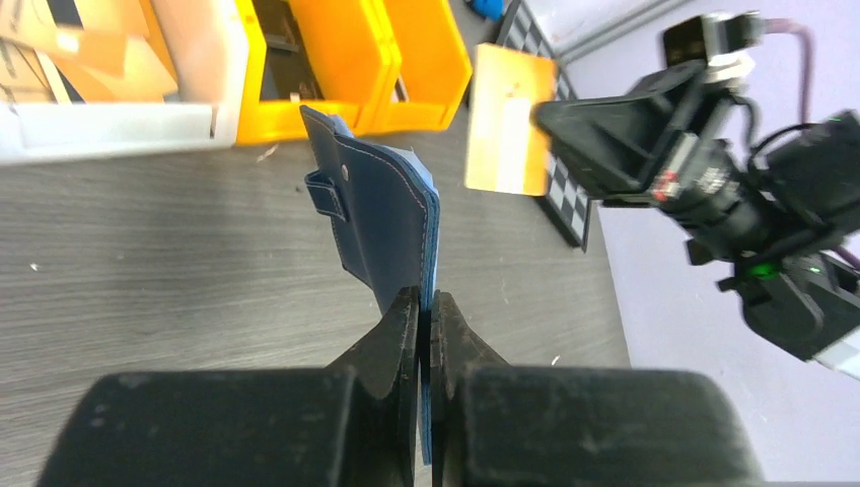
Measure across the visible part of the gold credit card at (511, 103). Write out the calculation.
Actual size ≈ 8.5 cm
Opposite edges: (503, 191), (516, 51)
Size in the image = √((516 − 503)² + (191 − 51)²) = 141 px
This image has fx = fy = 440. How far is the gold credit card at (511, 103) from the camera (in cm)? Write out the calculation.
Depth = focal length × actual size / size in the image = 440 × 8.5 / 141 = 26.5 cm
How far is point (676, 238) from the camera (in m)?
0.770
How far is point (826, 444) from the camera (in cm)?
64.6
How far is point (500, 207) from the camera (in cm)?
56.8
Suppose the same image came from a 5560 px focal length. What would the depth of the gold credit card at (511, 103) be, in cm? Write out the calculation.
Depth = focal length × actual size / size in the image = 5560 × 8.5 / 141 = 335.2 cm
